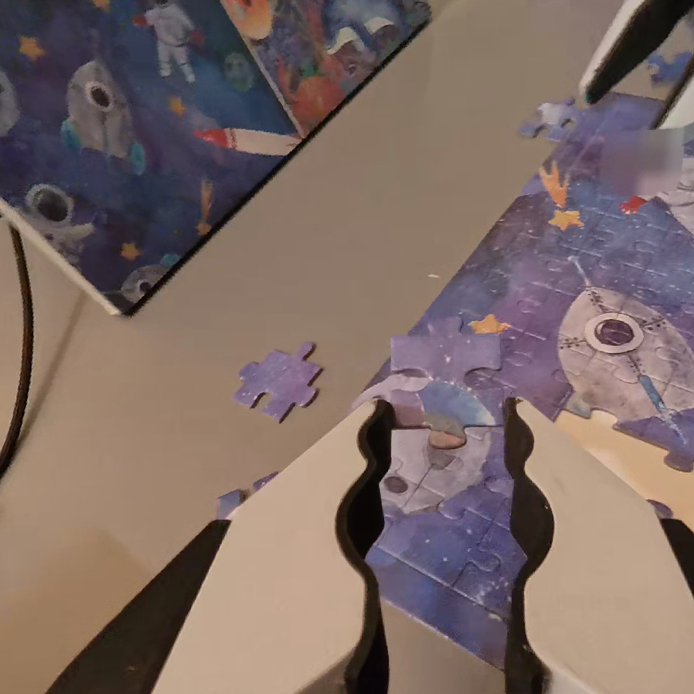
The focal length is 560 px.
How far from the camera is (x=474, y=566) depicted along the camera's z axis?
169 millimetres

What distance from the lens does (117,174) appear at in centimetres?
30.0

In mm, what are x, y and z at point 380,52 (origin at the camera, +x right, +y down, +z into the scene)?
(29, -175, 400)

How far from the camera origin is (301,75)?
0.364 metres

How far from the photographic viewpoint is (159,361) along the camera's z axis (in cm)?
27.8

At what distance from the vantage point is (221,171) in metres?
0.333

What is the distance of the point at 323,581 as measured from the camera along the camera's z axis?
3.13 inches

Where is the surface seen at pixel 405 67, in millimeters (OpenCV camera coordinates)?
(44, -168, 398)

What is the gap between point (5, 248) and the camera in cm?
37.2

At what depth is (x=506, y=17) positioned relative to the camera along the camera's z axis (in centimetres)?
40.9

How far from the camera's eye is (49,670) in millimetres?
192
